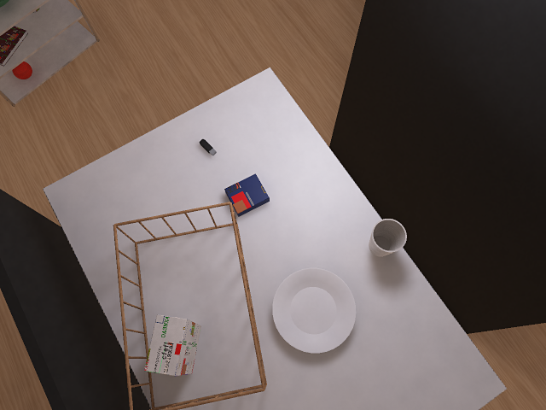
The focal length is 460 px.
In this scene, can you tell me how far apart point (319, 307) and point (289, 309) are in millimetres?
66

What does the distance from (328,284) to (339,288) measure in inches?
1.08

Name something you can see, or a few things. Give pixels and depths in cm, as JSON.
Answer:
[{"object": "plate", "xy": [314, 310], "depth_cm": 99.7}, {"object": "cup", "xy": [386, 237], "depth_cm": 104.6}, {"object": "box", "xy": [246, 195], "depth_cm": 106.1}]

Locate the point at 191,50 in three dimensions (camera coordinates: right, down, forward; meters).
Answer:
(-0.398, -0.753, 2.225)

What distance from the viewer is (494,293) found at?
1.427 metres

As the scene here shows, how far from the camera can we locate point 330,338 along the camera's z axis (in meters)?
0.969

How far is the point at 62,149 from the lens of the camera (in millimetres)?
2057

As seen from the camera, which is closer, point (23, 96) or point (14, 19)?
point (14, 19)

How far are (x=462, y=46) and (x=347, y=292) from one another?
590 mm

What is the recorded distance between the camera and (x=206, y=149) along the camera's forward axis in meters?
1.121

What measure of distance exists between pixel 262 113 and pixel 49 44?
1.608 metres

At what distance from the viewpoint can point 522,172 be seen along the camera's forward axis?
3.380 feet

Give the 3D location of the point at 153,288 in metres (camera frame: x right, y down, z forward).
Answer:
(-0.268, 0.186, 1.019)

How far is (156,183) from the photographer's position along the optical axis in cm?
110.1

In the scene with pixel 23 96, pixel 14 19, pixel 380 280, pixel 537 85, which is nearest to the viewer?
pixel 537 85

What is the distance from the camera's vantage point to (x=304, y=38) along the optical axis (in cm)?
224.3

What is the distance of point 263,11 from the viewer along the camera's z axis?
7.543ft
